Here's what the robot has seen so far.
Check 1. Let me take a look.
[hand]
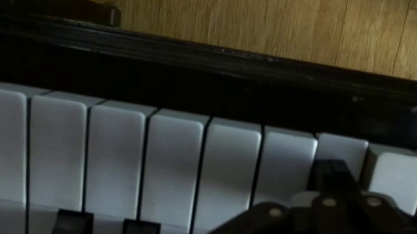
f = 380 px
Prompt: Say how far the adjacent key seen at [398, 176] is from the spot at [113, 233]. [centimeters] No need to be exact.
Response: 12 cm.

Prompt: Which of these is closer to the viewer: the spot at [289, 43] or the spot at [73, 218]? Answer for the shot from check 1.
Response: The spot at [73, 218].

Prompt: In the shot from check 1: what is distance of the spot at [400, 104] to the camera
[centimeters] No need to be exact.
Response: 16 cm.

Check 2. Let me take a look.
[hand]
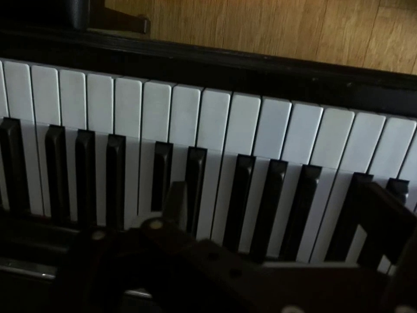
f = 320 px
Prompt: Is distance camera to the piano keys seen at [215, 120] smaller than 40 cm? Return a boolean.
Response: True

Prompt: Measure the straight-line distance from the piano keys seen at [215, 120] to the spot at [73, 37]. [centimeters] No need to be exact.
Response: 14 cm.

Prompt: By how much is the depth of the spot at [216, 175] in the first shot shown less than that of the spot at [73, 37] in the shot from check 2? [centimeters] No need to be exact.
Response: 11 cm.

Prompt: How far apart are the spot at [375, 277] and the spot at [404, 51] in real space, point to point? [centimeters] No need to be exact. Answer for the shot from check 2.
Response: 99 cm.

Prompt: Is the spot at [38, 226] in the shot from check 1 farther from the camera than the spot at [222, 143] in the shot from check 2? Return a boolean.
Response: False

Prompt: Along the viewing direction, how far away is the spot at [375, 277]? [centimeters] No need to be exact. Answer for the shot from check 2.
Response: 9 cm.

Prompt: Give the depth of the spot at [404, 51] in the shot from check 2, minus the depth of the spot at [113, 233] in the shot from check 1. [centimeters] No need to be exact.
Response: 71 cm.

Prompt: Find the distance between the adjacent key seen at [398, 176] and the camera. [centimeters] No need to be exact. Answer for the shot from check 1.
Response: 15 cm.

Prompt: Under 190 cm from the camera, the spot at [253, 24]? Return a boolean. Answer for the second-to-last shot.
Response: True

